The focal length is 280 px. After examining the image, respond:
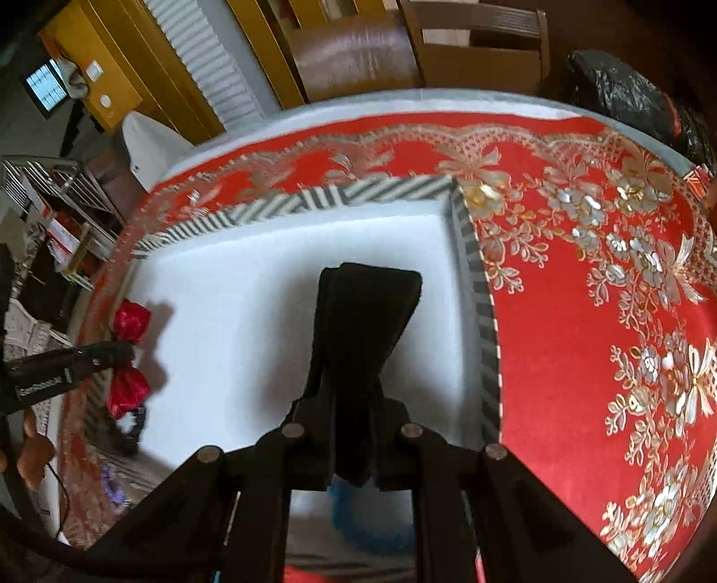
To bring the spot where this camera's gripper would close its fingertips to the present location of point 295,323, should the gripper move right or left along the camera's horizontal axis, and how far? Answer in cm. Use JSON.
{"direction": "left", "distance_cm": 3.5}

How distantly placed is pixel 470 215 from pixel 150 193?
1.825 feet

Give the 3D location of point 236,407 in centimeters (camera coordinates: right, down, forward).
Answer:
(-7.3, 6.7, 16.3)

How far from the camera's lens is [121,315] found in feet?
0.562

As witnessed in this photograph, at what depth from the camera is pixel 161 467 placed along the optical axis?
0.511ft

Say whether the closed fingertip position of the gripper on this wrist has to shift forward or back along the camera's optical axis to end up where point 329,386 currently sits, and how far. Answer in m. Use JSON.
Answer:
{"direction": "back", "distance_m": 0.025}

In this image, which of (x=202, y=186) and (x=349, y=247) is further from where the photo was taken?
(x=202, y=186)

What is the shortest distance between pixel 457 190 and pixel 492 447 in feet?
0.482

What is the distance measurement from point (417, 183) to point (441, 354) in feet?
0.363

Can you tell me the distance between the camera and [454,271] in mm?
165

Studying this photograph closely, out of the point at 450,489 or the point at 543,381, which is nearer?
the point at 450,489

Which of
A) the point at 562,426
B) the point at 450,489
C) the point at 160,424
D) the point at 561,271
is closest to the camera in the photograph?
the point at 450,489

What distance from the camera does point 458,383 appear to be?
13.6 cm

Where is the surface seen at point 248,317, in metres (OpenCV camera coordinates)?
(-0.072, 0.008, 0.192)

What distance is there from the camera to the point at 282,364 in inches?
6.64

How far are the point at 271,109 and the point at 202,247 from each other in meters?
0.941

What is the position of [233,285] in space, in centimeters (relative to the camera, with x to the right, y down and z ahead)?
(-9.3, -1.7, 21.1)

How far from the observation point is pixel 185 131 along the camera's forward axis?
758mm

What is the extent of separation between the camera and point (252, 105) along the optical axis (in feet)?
2.482

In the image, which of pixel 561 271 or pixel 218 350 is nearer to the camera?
pixel 561 271

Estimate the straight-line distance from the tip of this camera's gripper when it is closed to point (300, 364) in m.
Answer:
0.047

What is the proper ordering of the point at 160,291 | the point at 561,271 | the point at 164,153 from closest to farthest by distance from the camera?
the point at 561,271
the point at 160,291
the point at 164,153

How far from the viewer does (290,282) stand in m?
0.195

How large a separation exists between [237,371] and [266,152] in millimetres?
286

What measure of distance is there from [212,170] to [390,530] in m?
0.458

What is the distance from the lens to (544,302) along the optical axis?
0.463ft

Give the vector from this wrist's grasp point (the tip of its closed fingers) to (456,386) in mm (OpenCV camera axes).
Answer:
(59, 7, 7)
